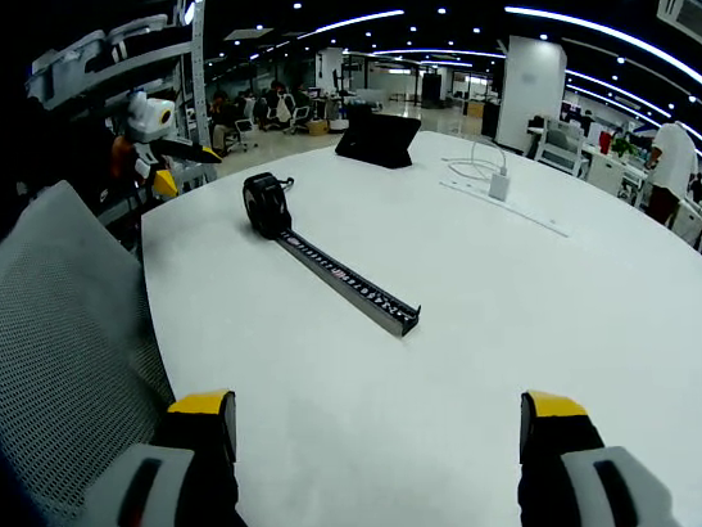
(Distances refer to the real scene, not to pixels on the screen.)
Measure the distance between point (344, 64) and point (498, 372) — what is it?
681.2 centimetres

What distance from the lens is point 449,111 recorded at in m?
5.072

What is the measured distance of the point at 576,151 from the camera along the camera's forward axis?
1.866m

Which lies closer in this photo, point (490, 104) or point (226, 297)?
point (226, 297)

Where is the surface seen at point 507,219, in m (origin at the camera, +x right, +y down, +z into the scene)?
(0.286, -0.083, 0.438)

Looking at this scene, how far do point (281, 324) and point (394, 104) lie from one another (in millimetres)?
6192

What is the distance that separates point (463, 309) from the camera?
271 millimetres

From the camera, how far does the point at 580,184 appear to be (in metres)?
0.688

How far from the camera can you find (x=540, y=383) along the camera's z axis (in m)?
0.188

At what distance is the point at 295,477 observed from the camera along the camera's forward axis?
14.6cm

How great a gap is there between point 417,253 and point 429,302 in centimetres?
9.1

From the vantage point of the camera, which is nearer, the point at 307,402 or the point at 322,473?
the point at 322,473

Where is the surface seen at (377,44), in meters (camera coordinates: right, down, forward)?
(0.535, -5.263, 4.971)

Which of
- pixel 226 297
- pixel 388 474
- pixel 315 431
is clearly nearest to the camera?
pixel 388 474

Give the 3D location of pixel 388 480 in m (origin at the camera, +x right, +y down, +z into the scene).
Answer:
(0.023, 0.149, 0.144)

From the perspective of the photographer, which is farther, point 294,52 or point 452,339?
point 294,52

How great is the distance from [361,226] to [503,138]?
548.7 centimetres

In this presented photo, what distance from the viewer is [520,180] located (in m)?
0.624

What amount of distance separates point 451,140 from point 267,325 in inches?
40.73

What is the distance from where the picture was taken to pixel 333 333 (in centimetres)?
25.4

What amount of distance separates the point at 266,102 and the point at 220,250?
18.740 feet

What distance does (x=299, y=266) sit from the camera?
336 millimetres

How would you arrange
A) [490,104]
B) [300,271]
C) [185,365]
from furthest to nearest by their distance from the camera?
[490,104] > [300,271] > [185,365]
